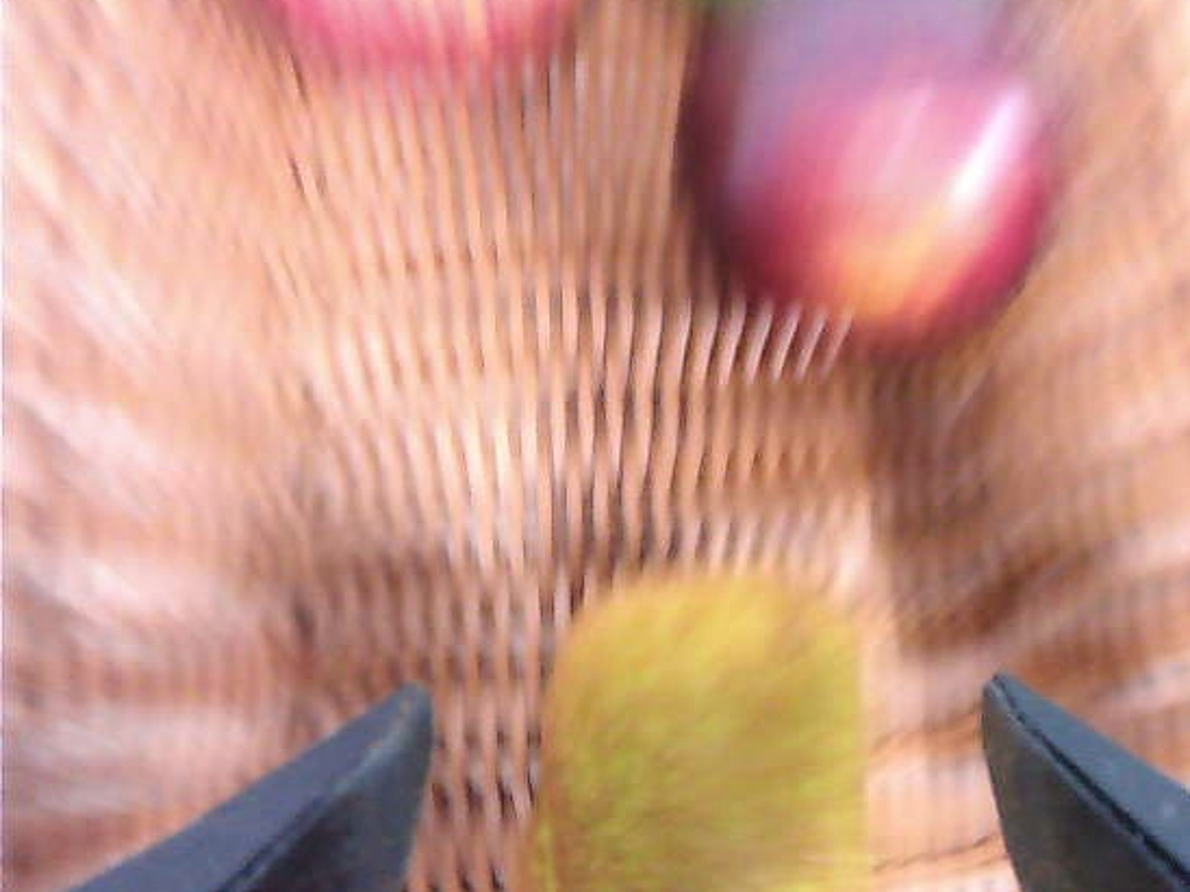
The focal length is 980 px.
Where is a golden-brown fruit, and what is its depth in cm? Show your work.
Position in the image: (700, 784)
Edges: (539, 781), (865, 781)
Apparent size = 865 - 539 = 326 px
Physical size ≈ 4.7 cm
Depth = focal length · physical size / apparent size = 980 · 4.7 / 326 = 14.1 cm
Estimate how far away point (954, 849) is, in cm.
18.3
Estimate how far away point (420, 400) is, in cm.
19.2
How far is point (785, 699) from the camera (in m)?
0.14
